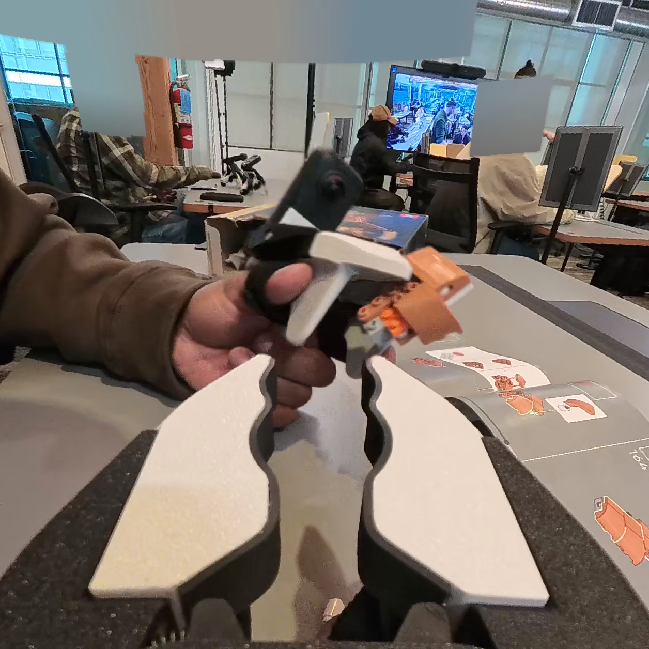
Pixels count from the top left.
> Which object, the orange assembly at (423, 304) or the open instruction booklet at (577, 460), has more distance to the camera?
open instruction booklet
> is the camera less than 570 cm away from the point at (482, 203)
Yes or no?
yes
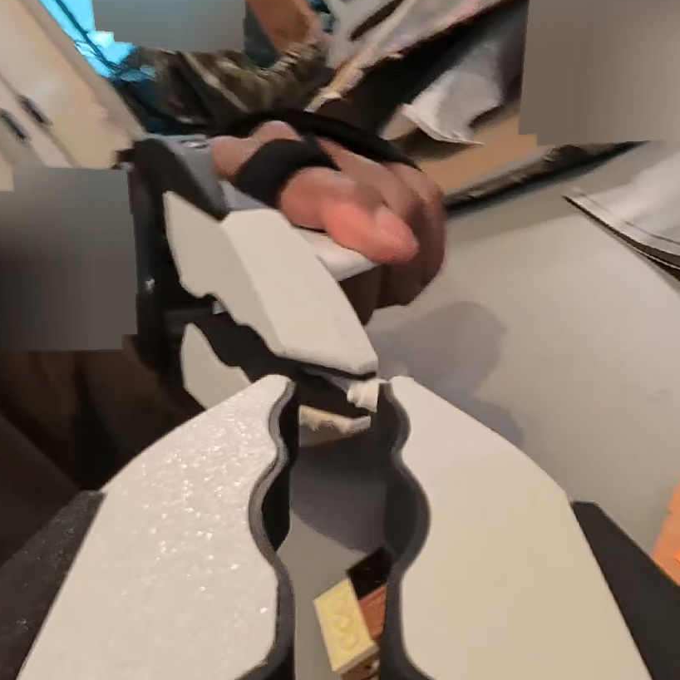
> Which object, the point at (415, 652) or the table at (536, 320), has more distance to the camera?
table at (536, 320)
> is the camera less than 6 cm away from the point at (591, 614)
Yes or no?
no
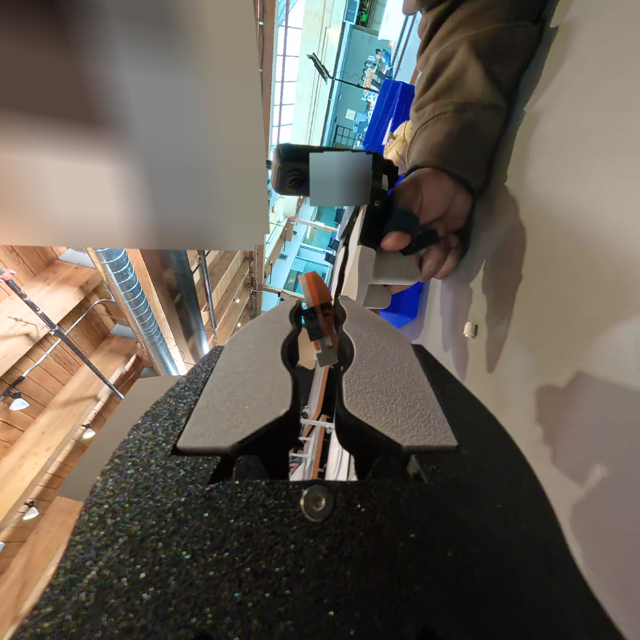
> Which object, the point at (231, 418) or the orange-white-black lego assembly at (320, 322), has more distance to the camera?
orange-white-black lego assembly at (320, 322)
> is the camera less than 4 cm away from the point at (212, 391)
Yes or no?
no
